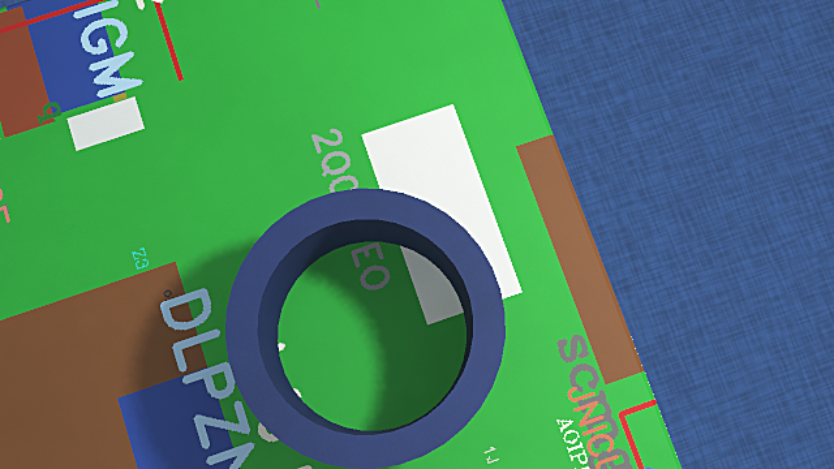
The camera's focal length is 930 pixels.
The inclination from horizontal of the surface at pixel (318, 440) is 0 degrees.
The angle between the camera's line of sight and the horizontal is 80 degrees.
